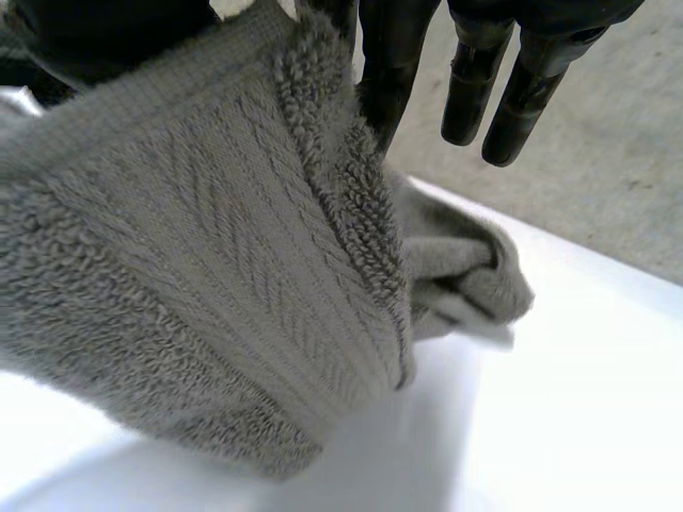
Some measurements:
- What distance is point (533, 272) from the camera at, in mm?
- 506 millimeters.
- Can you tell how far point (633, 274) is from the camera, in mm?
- 584 millimeters.
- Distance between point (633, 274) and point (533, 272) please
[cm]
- 19.5 centimeters.
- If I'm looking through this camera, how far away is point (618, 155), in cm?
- 57.6 centimeters.
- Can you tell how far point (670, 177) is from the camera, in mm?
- 558 millimeters.
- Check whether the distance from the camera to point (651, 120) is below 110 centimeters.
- Yes.
